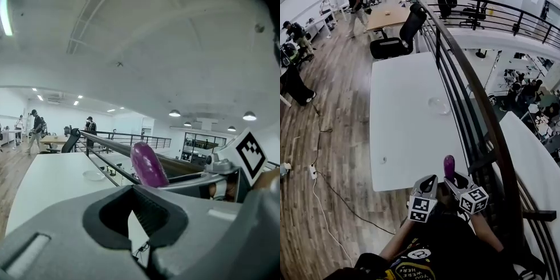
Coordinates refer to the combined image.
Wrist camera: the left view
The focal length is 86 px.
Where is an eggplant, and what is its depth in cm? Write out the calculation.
Location: (149, 164)
Opposite edges: (135, 172), (158, 160)
Span in pixels = sqrt((158 - 135)**2 + (172 - 160)**2) = 26 px
Actual span ~ 4.7 cm
Depth = focal length * actual span / span in pixels = 86 * 4.7 / 26 = 15.5 cm
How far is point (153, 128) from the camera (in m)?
5.995
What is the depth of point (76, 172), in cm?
61.8
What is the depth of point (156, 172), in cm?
13.7
